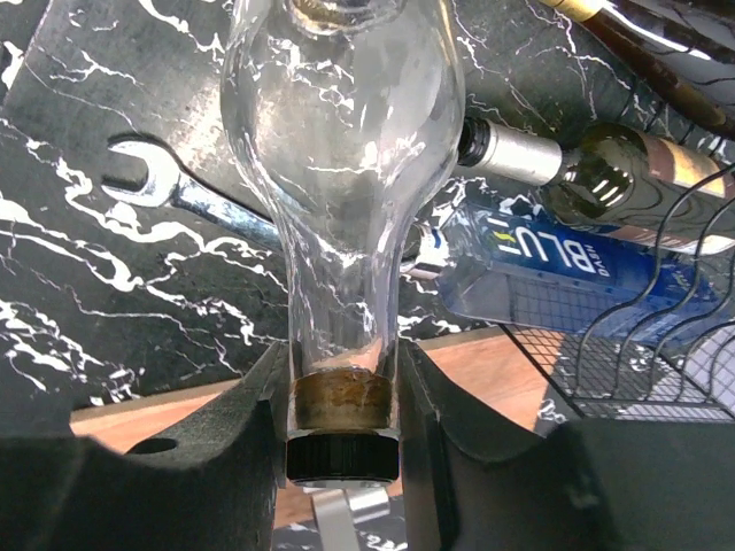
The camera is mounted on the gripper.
Looking through the camera, pixel x=722, y=380 is about twenty-three inches away.
From the lens, pixel x=526, y=274 is about thirteen inches away.
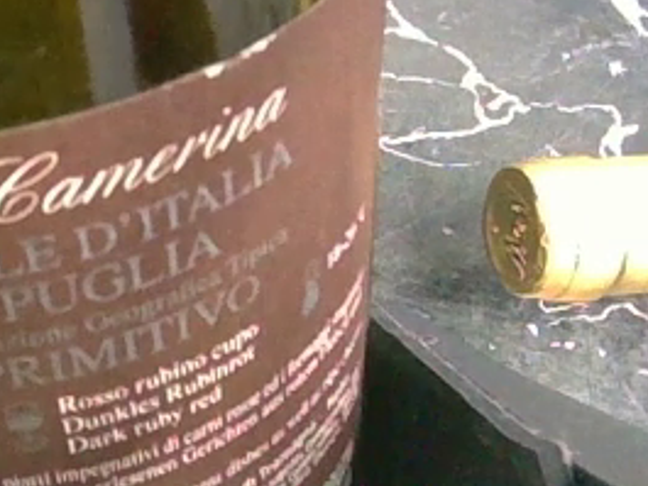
Looking through the camera, pixel x=248, y=440 is about four inches away.
From the lens, pixel x=145, y=321 is about three inches away.
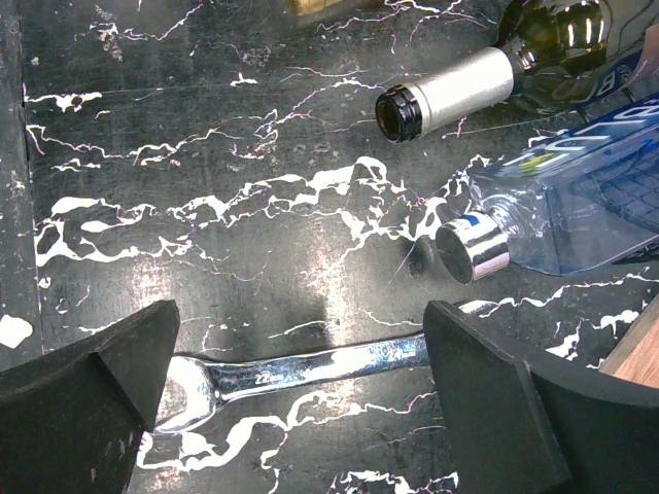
Looking through the camera, pixel x=567, y=284 is about twelve inches away.
From the lens, pixel x=598, y=136 is about nine inches away.
